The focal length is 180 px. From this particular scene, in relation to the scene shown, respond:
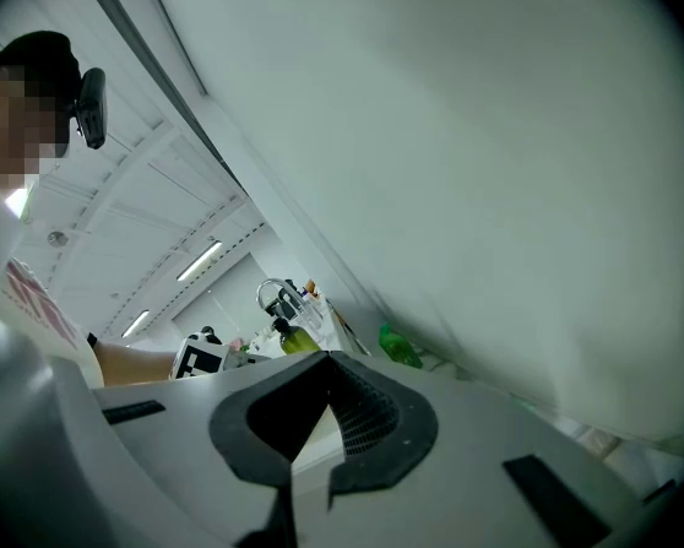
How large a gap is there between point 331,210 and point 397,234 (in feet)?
0.944

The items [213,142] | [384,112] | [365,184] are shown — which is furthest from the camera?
[213,142]

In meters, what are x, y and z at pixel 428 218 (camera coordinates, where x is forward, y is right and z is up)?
(0.239, 0.120, 0.075)

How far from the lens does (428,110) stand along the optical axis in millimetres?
126

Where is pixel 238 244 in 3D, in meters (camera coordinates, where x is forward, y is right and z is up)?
(4.557, -2.822, 0.786)

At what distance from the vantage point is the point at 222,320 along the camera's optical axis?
183.05 inches

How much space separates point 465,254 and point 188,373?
40.5cm

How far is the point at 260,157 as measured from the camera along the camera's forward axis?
0.877 m

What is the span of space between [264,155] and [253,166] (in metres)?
0.136

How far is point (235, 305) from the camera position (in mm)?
4695

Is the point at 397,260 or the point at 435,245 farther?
the point at 397,260

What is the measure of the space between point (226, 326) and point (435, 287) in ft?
18.916

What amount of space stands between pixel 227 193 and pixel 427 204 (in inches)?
130.62

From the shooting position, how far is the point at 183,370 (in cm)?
18.4

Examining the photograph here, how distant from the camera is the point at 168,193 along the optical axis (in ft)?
5.355

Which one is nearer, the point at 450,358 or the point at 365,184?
the point at 365,184

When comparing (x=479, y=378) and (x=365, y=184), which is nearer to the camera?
(x=365, y=184)

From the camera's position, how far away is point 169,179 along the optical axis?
1.496 metres

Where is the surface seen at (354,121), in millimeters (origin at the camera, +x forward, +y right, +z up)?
(207, 21, 206)

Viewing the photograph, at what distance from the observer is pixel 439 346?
0.536m

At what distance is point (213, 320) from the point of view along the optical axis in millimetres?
4603

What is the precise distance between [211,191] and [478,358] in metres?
3.294

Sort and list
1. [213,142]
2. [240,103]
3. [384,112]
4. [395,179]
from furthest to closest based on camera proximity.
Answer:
[213,142], [240,103], [395,179], [384,112]
